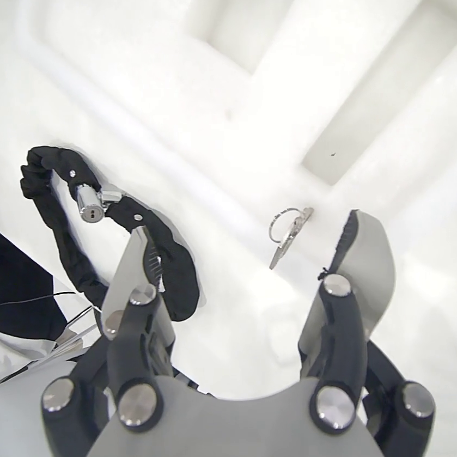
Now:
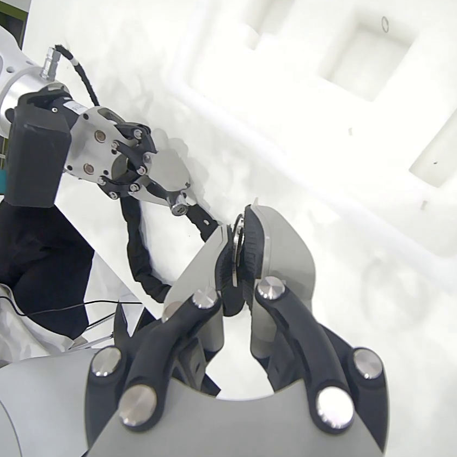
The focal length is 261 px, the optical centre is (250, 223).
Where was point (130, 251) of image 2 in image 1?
[65, 261]
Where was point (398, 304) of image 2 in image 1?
hidden
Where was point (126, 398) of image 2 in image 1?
on the gripper
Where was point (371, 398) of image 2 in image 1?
on the gripper
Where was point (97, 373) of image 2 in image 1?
on the gripper
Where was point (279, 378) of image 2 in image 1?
on the gripper
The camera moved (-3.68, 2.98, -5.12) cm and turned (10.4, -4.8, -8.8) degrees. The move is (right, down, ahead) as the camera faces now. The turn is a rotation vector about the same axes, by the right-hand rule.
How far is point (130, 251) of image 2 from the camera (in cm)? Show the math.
Match in image 1: (65, 261)
Lens distortion: too large to triangulate
Depth by eye ≈ 36.2 cm
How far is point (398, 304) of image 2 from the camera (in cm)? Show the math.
Match in image 1: hidden, so can't triangulate
Depth by eye ≈ 21.9 cm
